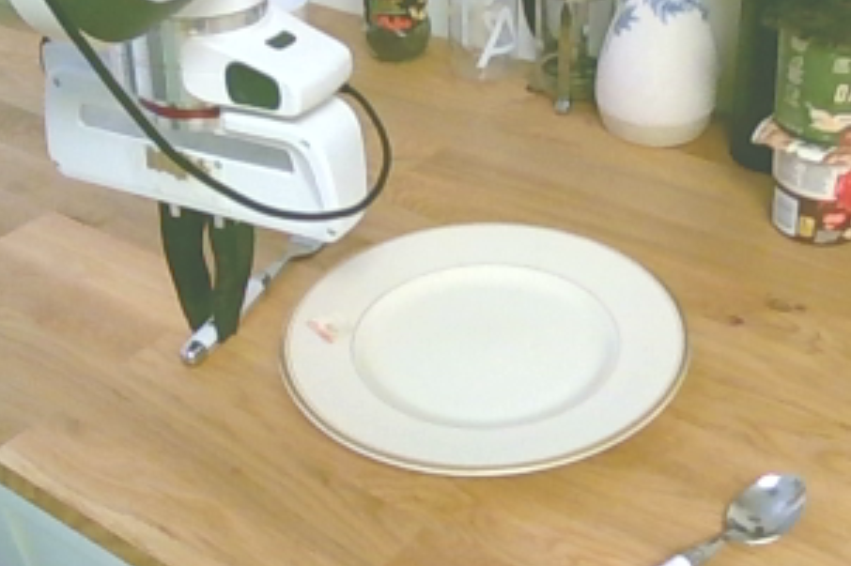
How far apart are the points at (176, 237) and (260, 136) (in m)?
0.11
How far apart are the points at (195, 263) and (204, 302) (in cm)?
3.0
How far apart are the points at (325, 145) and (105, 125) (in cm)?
14.8
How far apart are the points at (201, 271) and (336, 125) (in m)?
0.15
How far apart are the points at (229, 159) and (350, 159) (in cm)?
6.9
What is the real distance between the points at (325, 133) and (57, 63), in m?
0.17
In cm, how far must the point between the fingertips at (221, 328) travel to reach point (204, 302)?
2.5
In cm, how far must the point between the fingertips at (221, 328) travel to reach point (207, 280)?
3.7
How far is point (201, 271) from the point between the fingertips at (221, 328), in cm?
4.6
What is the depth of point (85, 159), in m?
0.66
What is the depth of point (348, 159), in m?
0.62
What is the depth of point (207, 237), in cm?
67.2
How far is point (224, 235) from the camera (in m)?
0.67
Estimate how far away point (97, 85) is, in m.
0.63
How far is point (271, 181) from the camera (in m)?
0.62
